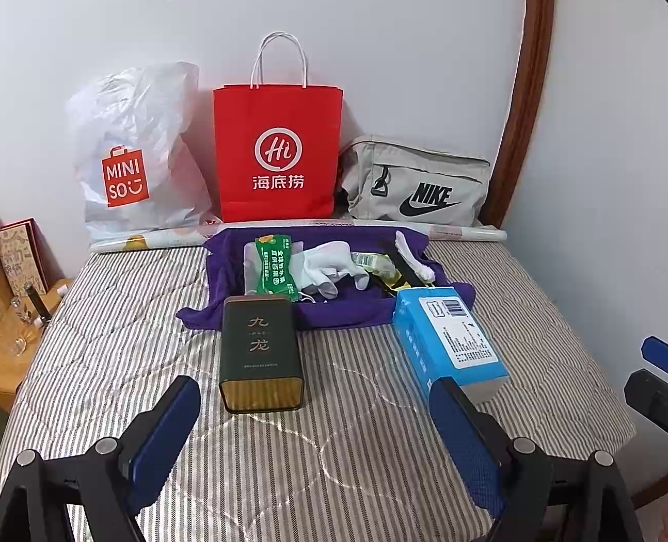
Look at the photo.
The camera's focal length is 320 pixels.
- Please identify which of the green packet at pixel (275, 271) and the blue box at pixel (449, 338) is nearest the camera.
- The blue box
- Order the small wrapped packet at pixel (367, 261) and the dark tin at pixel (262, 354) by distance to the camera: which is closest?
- The dark tin
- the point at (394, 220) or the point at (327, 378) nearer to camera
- The point at (327, 378)
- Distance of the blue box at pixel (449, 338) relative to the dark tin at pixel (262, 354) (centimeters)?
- 20.6 centimetres
